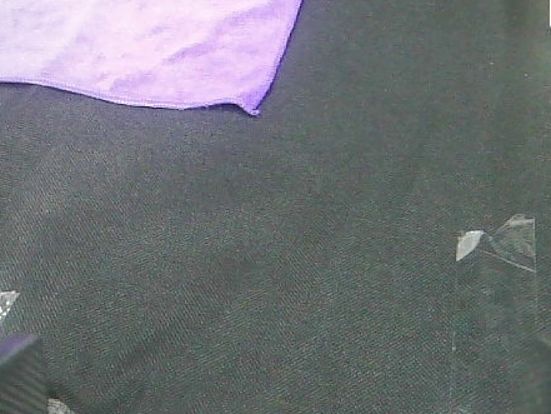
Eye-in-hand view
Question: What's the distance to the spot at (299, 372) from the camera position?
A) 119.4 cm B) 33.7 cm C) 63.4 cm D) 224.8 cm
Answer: B

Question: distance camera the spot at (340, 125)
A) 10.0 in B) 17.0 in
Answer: B

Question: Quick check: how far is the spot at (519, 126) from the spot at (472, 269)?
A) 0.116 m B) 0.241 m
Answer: A

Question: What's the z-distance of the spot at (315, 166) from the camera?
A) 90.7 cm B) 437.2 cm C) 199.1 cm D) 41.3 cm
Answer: D

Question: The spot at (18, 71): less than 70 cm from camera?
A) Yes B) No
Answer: A

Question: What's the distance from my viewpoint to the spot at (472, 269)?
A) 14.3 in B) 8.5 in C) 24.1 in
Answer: A

